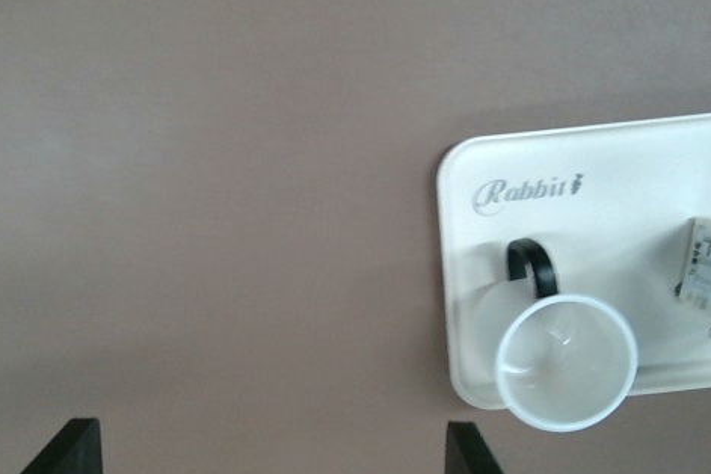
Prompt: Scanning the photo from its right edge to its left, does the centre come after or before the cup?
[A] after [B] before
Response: [A] after

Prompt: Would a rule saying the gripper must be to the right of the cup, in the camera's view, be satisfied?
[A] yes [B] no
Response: [B] no

